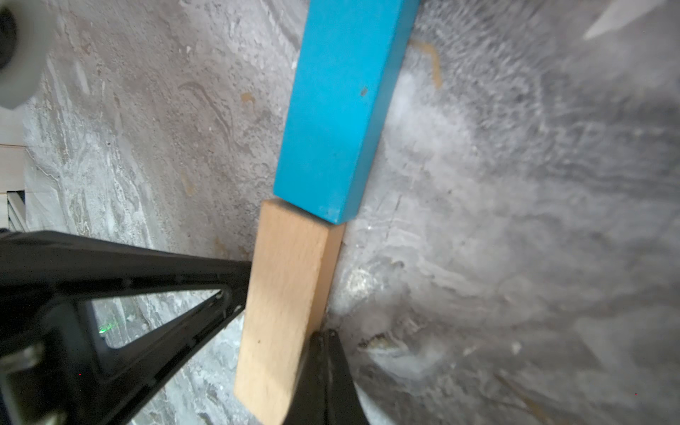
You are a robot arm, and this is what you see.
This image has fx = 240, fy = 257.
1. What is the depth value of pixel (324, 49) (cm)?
6.9 cm.
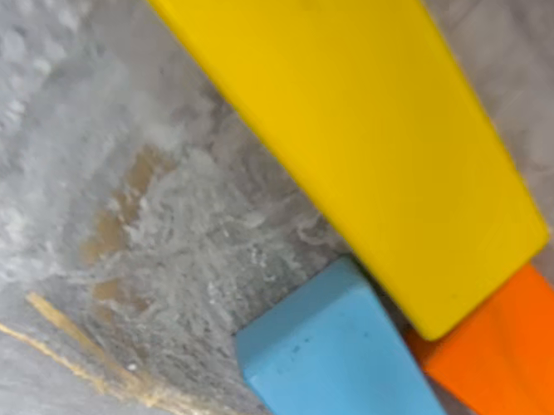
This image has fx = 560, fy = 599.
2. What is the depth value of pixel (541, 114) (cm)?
10.9 cm.
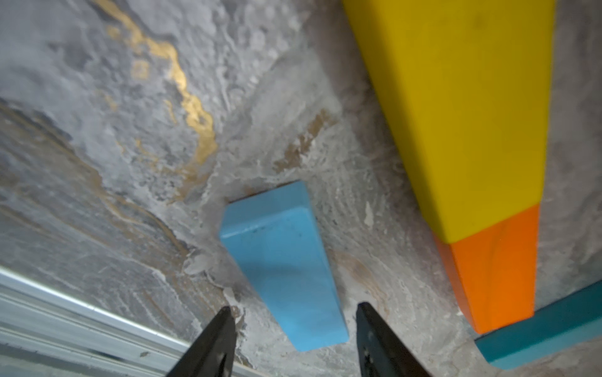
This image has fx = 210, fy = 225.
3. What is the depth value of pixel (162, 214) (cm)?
7.3 cm.
